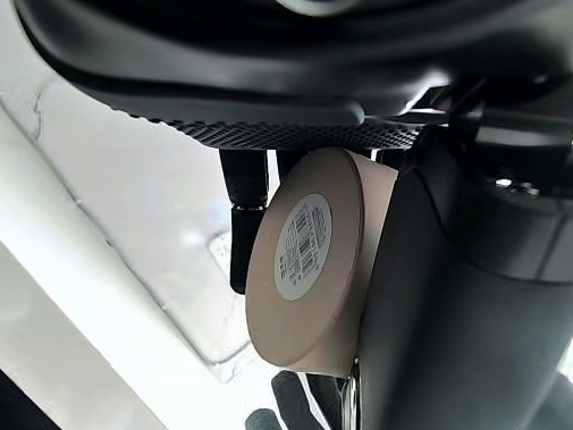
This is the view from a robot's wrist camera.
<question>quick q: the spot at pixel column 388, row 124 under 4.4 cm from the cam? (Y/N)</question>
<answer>N</answer>
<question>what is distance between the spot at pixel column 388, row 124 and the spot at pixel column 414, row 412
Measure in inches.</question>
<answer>3 in</answer>
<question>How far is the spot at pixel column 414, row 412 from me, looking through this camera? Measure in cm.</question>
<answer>7 cm</answer>
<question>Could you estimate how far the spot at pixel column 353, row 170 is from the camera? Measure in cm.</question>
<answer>9 cm</answer>
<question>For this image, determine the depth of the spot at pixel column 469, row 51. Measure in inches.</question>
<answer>2 in</answer>
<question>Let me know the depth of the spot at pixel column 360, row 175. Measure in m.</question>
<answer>0.09 m</answer>
